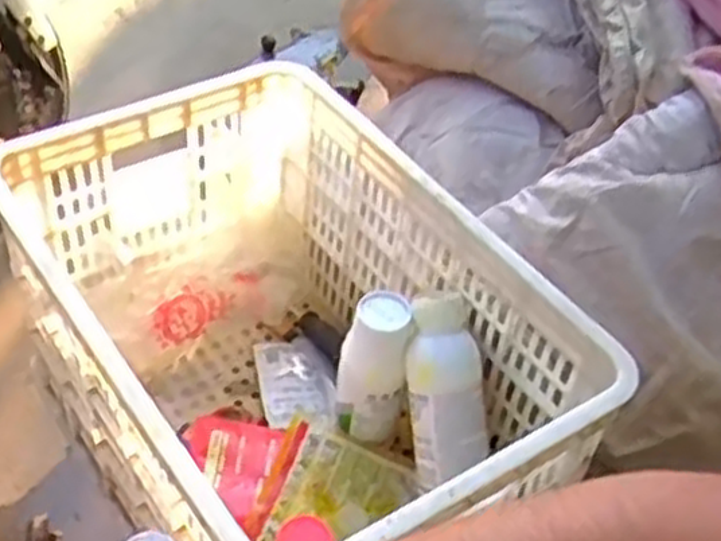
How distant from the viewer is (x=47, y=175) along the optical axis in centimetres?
94.7

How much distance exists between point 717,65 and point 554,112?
0.665 ft

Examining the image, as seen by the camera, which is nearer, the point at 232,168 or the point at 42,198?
the point at 42,198

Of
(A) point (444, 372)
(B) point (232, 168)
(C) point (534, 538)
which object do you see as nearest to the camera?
(C) point (534, 538)

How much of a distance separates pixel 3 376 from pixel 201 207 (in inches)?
27.67

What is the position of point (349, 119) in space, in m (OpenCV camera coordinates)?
(-0.012, -0.154, 0.995)

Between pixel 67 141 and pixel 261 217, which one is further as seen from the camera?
pixel 261 217

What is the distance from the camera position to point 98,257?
1020 mm

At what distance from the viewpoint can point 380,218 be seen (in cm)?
100.9

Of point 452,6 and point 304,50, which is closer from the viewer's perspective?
point 452,6

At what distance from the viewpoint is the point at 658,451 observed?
94.5 cm

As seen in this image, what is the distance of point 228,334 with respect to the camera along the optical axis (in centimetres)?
113.8

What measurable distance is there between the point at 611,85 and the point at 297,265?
406 millimetres

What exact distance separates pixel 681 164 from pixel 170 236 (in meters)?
0.54

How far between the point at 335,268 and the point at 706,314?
41.3 centimetres

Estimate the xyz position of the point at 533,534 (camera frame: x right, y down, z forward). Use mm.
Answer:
(49, 75, 276)

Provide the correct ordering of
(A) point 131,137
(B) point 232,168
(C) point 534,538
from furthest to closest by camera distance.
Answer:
(B) point 232,168 > (A) point 131,137 > (C) point 534,538

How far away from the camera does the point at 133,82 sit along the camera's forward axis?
2370 mm

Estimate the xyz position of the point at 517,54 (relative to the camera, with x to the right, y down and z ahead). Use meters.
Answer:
(0.184, -0.254, 1.158)

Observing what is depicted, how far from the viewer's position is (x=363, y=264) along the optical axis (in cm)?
106.6

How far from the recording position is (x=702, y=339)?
94.0 centimetres

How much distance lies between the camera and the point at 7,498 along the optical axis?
145.1cm

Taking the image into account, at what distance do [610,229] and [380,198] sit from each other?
8.91 inches
